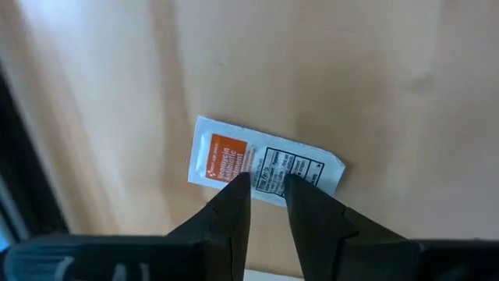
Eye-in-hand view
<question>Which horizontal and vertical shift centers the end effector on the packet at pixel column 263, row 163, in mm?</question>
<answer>Left by 5 millimeters and up by 13 millimeters.</answer>
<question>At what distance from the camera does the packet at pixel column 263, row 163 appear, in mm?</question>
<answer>About 100 millimeters.</answer>
